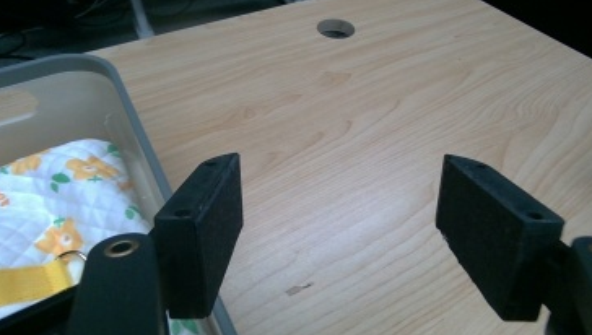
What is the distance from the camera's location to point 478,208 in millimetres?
82

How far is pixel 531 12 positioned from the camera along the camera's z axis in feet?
2.55

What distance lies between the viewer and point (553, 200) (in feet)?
0.94

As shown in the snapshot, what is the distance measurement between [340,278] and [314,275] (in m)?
0.02

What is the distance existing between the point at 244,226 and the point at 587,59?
47.3cm

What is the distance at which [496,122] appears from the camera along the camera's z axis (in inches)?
13.65

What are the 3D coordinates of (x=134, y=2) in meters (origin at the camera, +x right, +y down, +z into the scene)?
(-0.645, -0.659, 1.407)

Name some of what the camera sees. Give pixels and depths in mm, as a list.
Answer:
- cloth (52, 200): 234 mm
- yellow strap (10, 283): 196 mm
- bin wall (129, 117): 209 mm

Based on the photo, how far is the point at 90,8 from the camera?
1640 mm

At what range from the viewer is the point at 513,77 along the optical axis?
397 millimetres

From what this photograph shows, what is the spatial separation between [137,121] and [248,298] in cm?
13.0

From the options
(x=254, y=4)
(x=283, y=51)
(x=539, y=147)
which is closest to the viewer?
(x=539, y=147)

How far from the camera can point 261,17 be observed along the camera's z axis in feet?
1.51

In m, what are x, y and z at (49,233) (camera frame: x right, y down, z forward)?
(-0.156, 0.042, 0.228)

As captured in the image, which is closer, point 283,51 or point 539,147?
point 539,147

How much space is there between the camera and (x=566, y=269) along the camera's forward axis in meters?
0.06

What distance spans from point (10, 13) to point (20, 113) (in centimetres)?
161.2

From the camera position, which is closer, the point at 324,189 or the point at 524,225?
the point at 524,225
